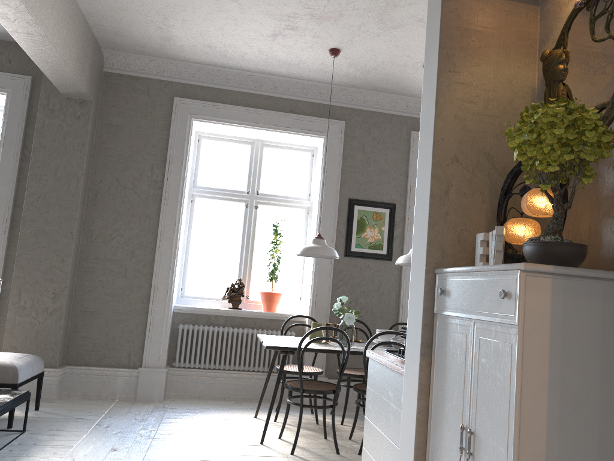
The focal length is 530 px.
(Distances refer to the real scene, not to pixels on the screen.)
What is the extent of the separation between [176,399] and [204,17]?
139 inches

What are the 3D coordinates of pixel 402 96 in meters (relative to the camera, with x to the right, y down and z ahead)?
(0.77, -1.43, 5.66)

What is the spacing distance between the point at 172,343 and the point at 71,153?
206 cm

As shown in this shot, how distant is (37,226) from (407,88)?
3791mm

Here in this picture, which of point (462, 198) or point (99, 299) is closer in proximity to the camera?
point (462, 198)

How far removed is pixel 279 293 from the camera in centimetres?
553

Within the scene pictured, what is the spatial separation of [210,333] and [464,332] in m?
3.91

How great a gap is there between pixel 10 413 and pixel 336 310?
2.51 meters

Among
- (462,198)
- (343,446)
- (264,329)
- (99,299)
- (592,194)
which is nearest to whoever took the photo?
(592,194)

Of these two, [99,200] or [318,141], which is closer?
[99,200]

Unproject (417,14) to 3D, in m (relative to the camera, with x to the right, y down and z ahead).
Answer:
(0.66, -1.64, 4.03)

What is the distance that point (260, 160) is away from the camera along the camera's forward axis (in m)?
5.87

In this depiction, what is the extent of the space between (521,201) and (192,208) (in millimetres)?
4323

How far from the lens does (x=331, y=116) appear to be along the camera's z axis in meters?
5.66

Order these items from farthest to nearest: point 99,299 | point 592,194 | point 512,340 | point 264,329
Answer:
point 264,329 → point 99,299 → point 592,194 → point 512,340

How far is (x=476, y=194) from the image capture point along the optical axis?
2.22 m

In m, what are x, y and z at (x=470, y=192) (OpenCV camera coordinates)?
(0.59, -0.16, 2.21)

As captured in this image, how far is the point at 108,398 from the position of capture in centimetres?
495

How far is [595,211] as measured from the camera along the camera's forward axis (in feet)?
6.11

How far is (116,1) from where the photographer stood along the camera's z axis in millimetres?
4206

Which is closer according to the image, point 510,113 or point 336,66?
point 510,113

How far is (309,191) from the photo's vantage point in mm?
5941

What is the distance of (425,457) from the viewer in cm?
207
